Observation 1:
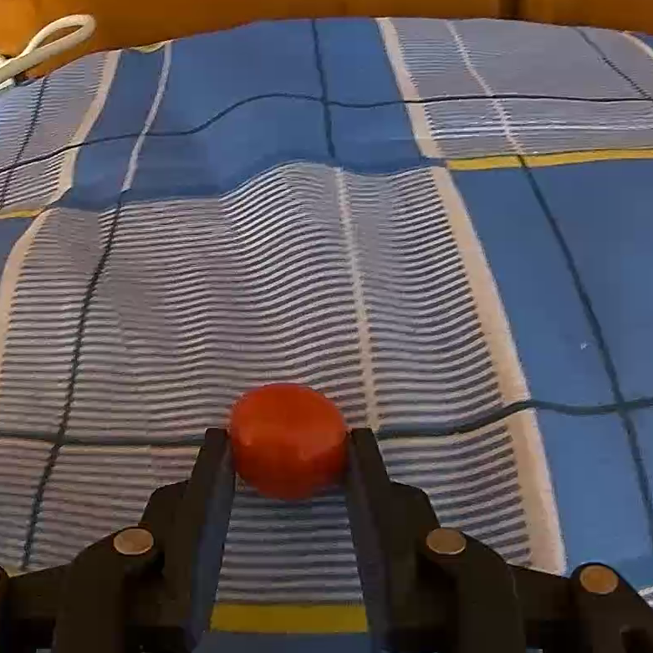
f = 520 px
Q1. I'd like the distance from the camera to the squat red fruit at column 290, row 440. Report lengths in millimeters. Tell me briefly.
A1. I'd say 110 millimeters.

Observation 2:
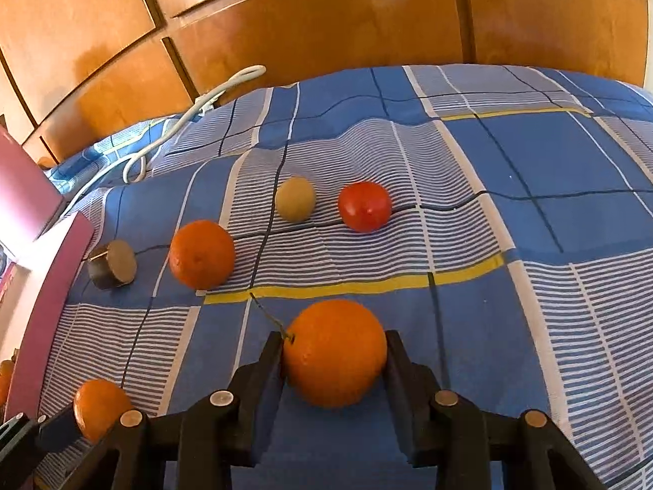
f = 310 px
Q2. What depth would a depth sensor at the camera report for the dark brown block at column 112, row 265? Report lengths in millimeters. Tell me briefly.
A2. I'd estimate 176 millimeters.

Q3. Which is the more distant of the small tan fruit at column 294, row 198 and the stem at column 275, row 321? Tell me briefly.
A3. The more distant is the small tan fruit.

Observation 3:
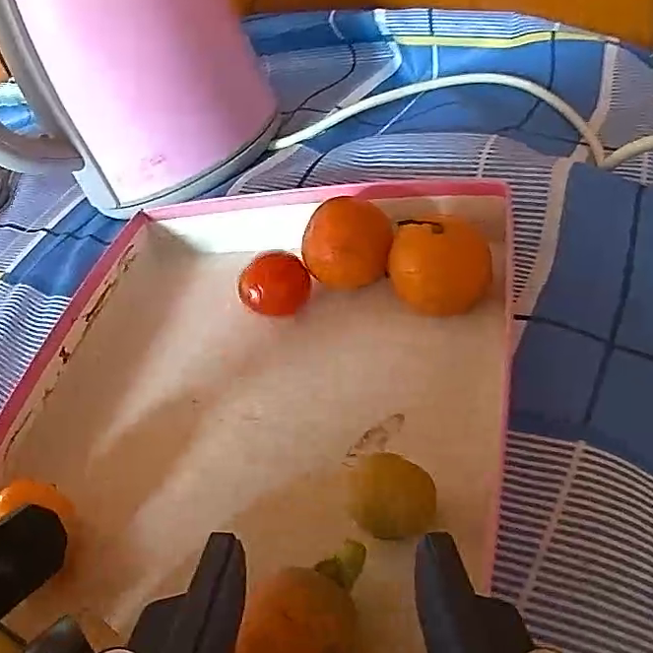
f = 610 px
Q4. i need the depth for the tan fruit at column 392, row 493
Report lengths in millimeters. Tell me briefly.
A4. The tan fruit at column 392, row 493 sits about 170 millimeters away.

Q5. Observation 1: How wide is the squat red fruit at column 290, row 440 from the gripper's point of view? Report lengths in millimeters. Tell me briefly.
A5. About 27 millimeters across.

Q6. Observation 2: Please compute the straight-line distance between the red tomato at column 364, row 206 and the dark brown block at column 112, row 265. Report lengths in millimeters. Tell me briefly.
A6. Roughly 174 millimeters in a straight line.

